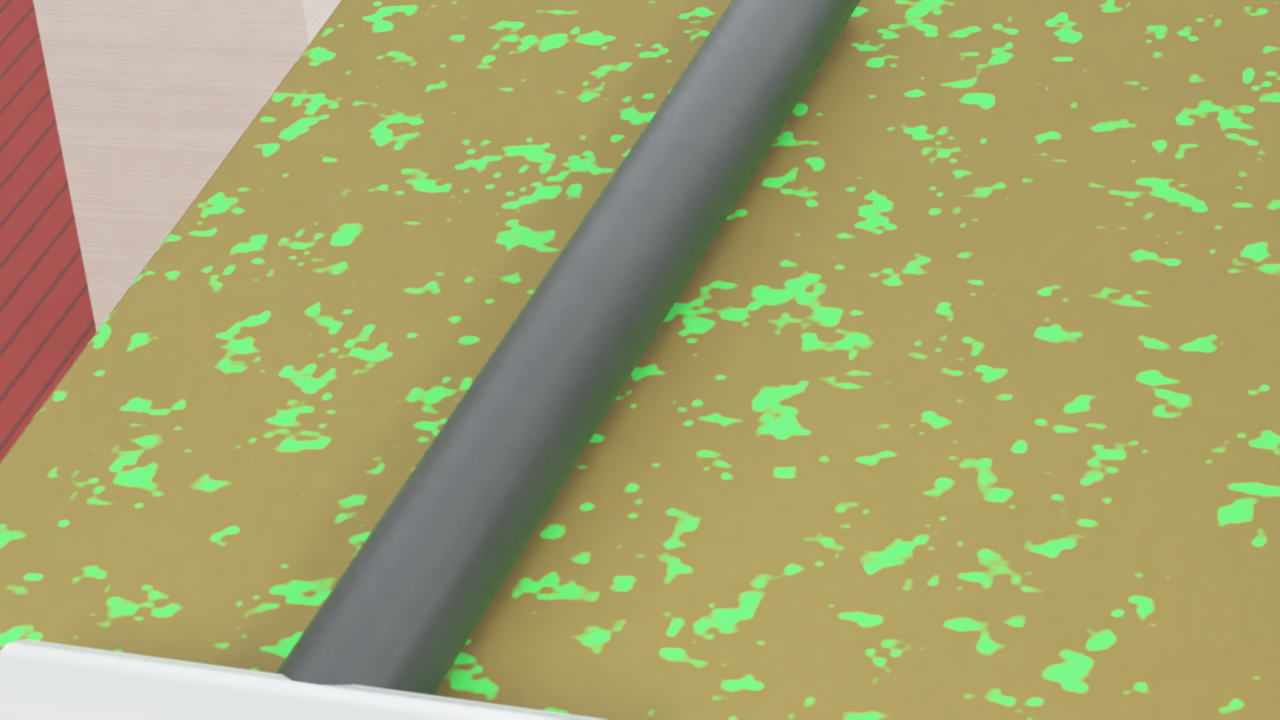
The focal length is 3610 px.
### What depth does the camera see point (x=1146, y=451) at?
About 0.681 m

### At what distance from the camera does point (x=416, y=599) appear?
About 0.619 m

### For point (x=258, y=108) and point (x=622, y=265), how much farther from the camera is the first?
About 1.601 m

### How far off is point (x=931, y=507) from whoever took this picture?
About 0.671 m

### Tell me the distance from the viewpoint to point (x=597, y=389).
About 0.685 m

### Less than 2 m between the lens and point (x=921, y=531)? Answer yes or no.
Yes

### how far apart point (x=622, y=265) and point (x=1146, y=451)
About 0.109 m

